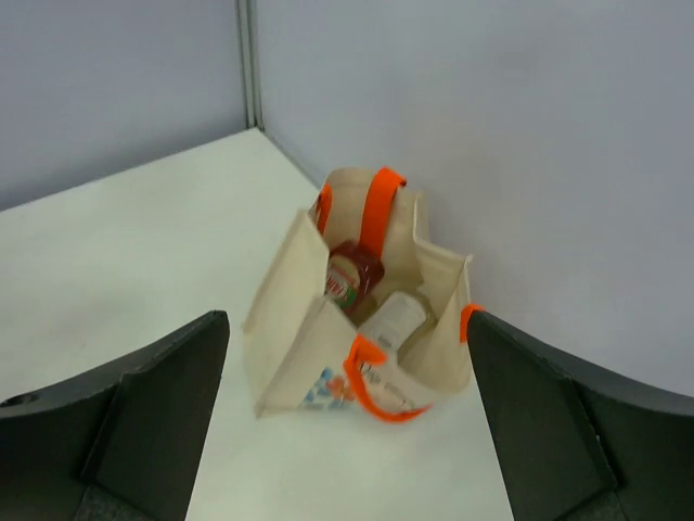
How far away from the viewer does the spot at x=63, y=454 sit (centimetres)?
6.5 centimetres
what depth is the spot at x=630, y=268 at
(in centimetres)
46.5 centimetres
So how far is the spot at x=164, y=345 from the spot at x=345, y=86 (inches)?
26.4 inches
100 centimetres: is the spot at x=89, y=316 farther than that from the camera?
No
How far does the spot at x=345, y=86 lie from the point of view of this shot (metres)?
0.699 metres
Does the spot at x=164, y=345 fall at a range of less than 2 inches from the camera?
No
